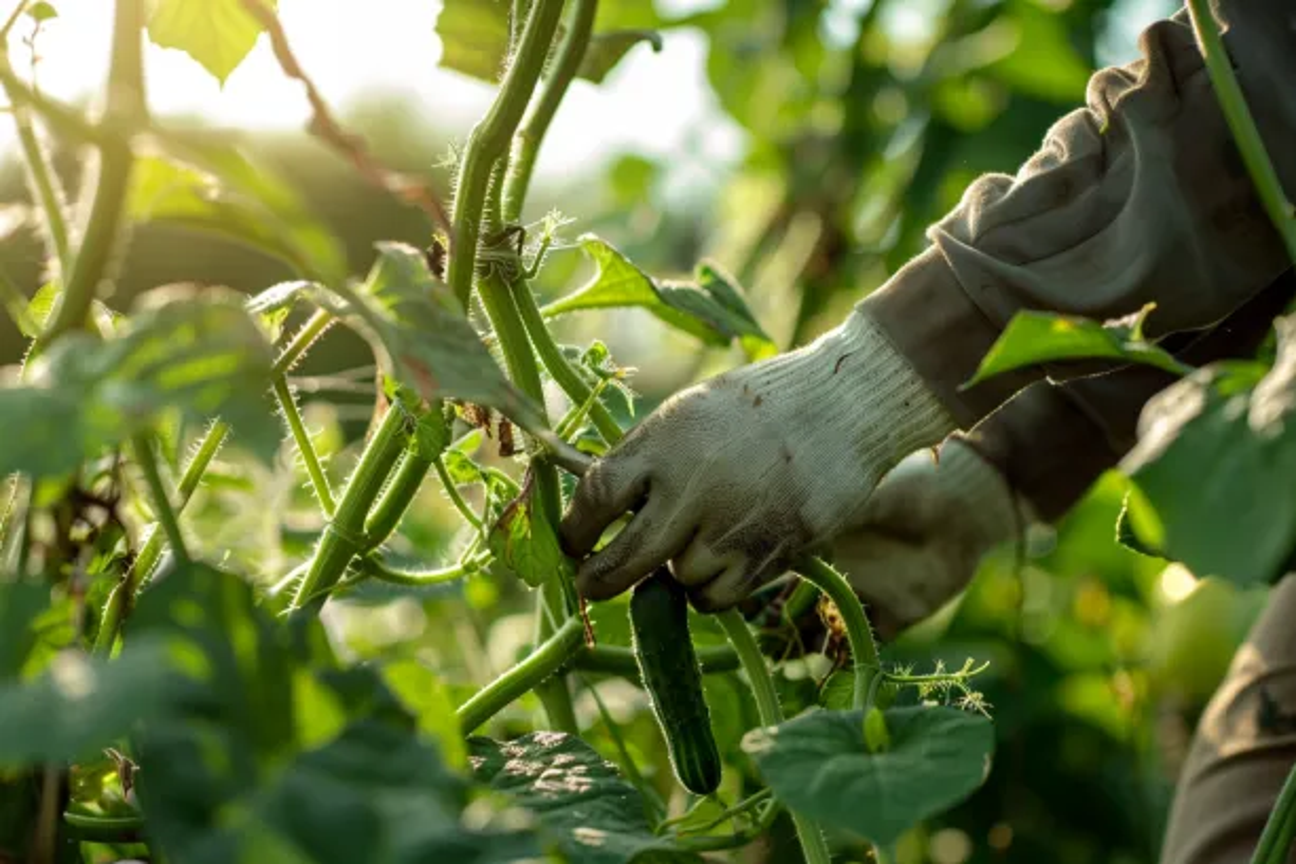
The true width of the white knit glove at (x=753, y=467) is 0.10 m.
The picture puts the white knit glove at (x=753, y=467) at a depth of 1.31 m.
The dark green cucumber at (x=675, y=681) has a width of 0.03 m.
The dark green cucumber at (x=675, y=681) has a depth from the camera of 1.22 m.
